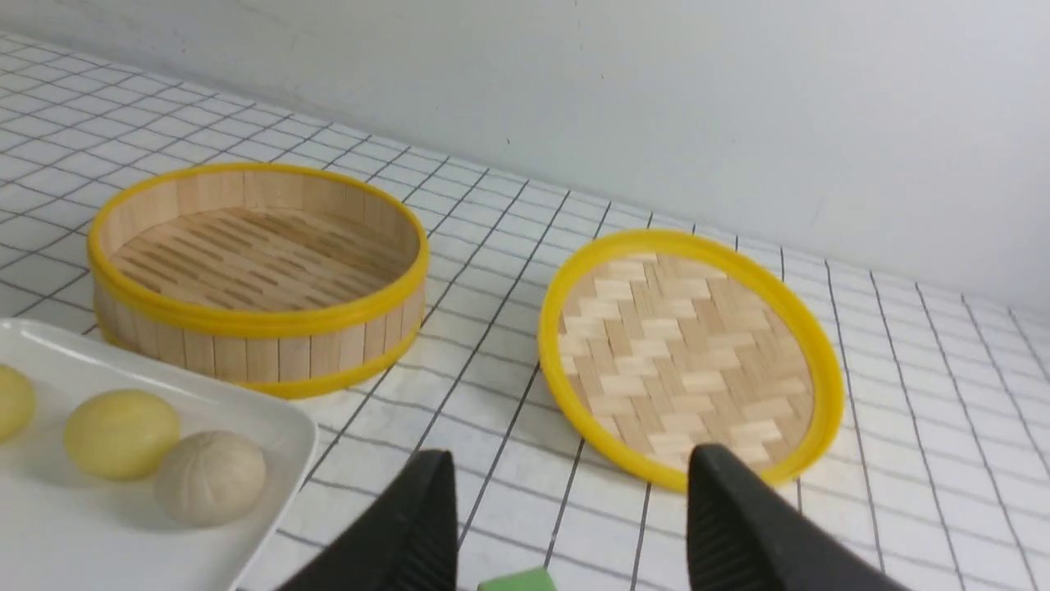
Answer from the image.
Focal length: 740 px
Q1. Which one is closer to the lens, the white plate or the steamer basket at pixel (257, 259), in this image?
(A) the white plate
(B) the steamer basket
A1. A

Q2. Let's figure out how wide the woven yellow-rimmed lid at pixel (687, 354) is.
(A) 0.121 m
(B) 0.398 m
(C) 0.219 m
A2. C

Q3. Please give distance of the steamer basket at pixel (257, 259) from the white plate at pixel (89, 536).
(A) 0.136 m
(B) 0.245 m
A3. B

